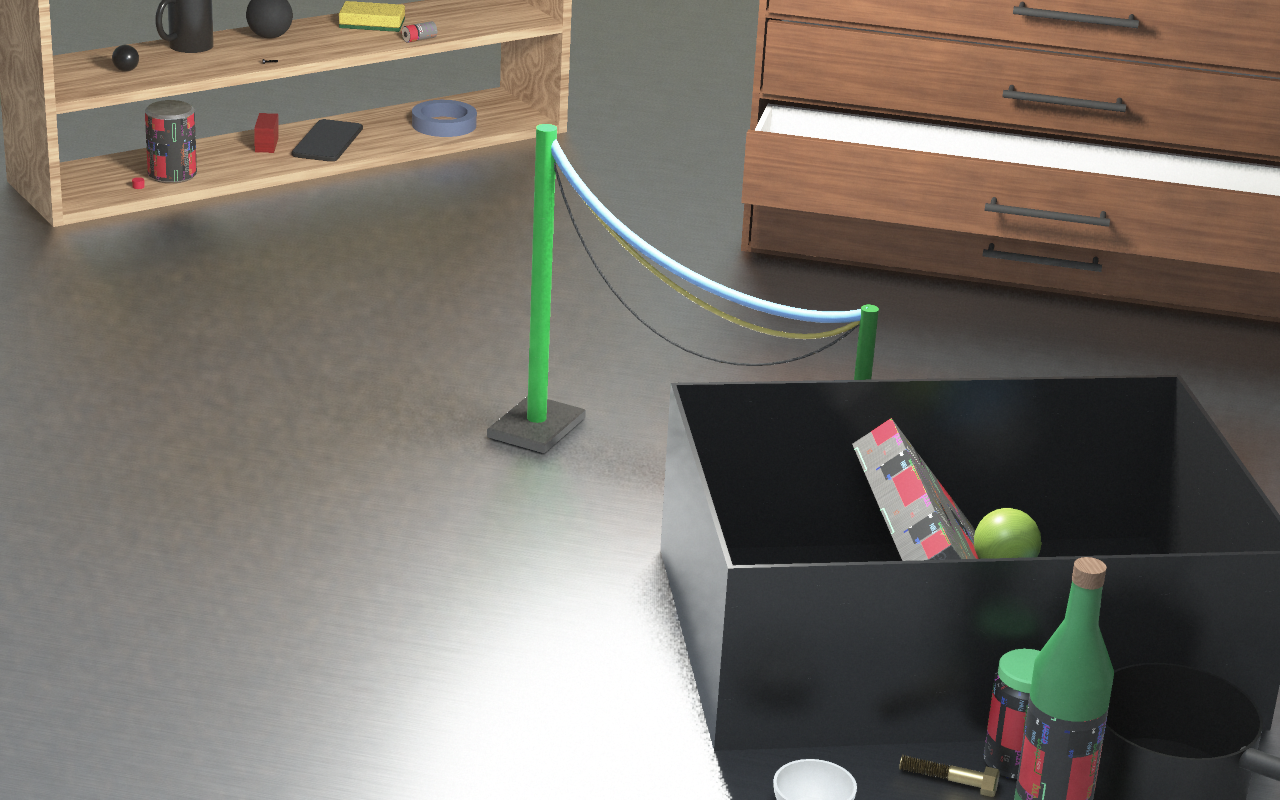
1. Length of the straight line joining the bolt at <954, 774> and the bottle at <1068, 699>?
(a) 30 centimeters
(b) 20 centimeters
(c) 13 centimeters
(b)
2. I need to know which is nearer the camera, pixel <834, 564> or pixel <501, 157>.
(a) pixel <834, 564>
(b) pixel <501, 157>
(a)
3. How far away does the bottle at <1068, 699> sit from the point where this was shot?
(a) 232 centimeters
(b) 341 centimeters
(a)
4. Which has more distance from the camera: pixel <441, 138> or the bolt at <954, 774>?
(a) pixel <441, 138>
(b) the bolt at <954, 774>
(a)
